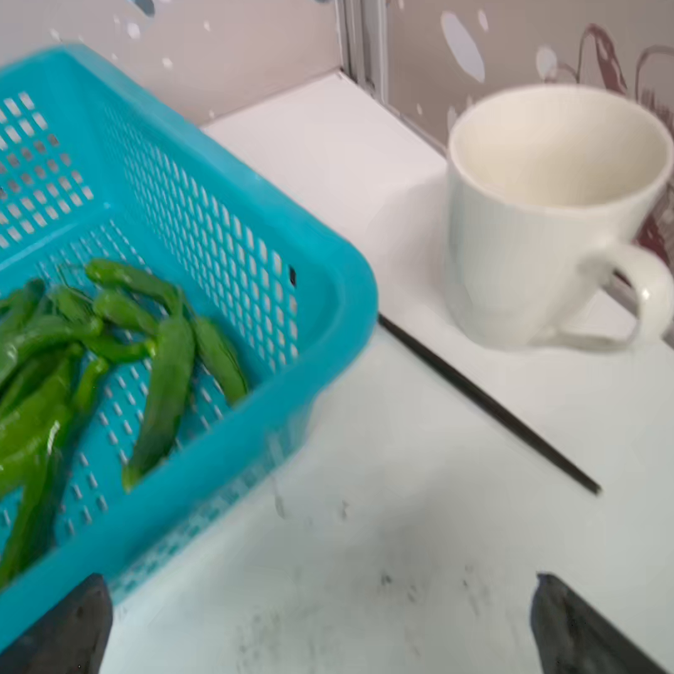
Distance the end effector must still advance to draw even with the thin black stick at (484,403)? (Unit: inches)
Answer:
4.9in.
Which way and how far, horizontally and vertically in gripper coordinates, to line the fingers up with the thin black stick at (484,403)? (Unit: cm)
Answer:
Right by 8.5cm; down by 3.1cm.
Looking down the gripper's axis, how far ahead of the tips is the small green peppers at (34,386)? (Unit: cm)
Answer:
14.7cm.
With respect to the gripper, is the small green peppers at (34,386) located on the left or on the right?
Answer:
Left.
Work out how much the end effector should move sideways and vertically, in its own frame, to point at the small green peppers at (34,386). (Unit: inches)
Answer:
Left by 6.5in; down by 1.4in.
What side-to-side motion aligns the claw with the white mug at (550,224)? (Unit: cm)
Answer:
Right by 8.1cm.
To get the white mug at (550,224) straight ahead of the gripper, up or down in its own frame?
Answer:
Up.
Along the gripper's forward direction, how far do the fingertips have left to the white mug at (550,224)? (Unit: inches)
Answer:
3.6in.
